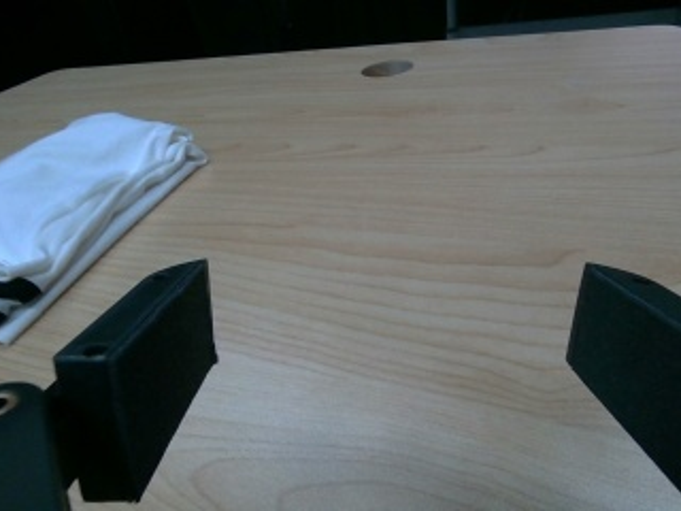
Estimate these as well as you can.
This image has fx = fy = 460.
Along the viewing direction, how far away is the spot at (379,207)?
24.6 centimeters.
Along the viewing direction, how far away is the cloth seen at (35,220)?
25.4 centimeters.
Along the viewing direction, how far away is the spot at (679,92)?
29.4 centimeters.
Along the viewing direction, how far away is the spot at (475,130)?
29.8 centimeters.
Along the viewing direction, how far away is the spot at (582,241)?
19.7 centimeters.
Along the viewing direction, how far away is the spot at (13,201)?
27.0 centimeters.
